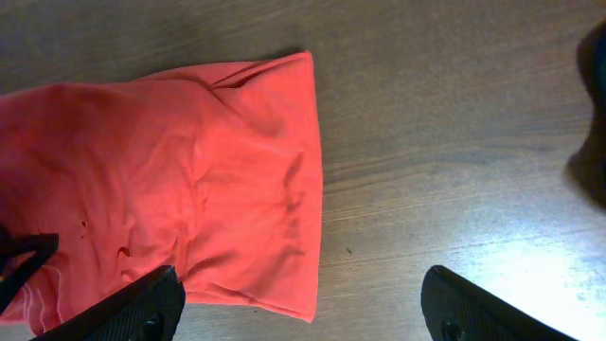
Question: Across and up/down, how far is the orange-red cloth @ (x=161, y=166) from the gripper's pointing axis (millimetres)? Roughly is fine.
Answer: 135 mm to the left / 49 mm down.

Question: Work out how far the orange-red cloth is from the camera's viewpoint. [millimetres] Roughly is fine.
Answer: 296 mm.

